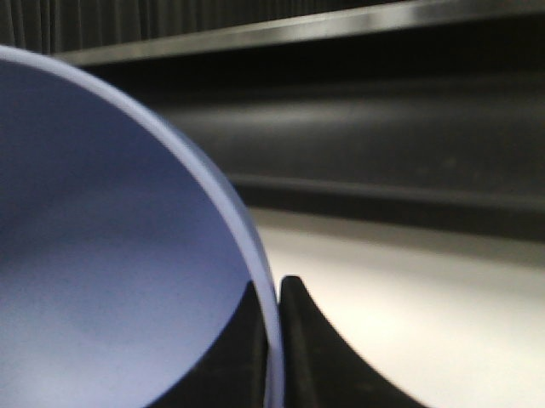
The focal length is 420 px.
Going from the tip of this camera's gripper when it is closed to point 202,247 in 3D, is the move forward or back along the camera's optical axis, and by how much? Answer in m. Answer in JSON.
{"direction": "forward", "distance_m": 0.021}

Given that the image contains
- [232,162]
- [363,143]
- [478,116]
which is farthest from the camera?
[232,162]

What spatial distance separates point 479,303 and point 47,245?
0.983 ft

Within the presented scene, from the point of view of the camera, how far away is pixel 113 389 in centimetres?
14.9

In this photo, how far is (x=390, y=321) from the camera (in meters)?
0.355

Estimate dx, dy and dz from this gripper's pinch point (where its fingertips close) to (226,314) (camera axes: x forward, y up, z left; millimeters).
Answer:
(22, -8, 17)

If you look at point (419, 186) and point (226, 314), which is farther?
point (419, 186)

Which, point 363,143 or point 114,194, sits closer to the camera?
point 114,194

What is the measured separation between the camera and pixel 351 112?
0.334 meters

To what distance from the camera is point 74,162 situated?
13.7 centimetres

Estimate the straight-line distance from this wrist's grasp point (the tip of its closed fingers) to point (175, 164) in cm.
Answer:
5.3

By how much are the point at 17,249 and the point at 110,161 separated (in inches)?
1.95

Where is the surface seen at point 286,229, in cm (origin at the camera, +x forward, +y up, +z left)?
(40.4, -3.3, -1.0)

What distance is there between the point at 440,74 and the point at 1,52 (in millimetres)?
277

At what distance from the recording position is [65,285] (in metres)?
0.150

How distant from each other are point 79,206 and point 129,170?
27mm

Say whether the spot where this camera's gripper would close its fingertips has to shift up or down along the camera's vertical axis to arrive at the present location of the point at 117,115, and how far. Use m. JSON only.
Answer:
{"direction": "up", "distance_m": 0.055}

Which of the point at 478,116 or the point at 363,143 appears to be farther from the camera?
the point at 363,143

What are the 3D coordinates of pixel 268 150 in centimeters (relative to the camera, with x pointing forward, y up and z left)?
(36.9, 4.0, 0.6)

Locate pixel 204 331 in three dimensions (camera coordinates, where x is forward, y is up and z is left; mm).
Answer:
(143, -47, 24)

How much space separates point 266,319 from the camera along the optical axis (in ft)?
0.295

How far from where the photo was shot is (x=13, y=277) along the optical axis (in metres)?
0.148

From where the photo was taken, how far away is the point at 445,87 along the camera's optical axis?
297mm

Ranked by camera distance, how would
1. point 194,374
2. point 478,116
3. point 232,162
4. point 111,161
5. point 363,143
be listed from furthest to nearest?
point 232,162 > point 363,143 > point 478,116 > point 111,161 > point 194,374

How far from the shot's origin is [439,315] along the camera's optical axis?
33.5 cm

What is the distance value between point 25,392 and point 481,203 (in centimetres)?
24.8

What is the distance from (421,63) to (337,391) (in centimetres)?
28.5
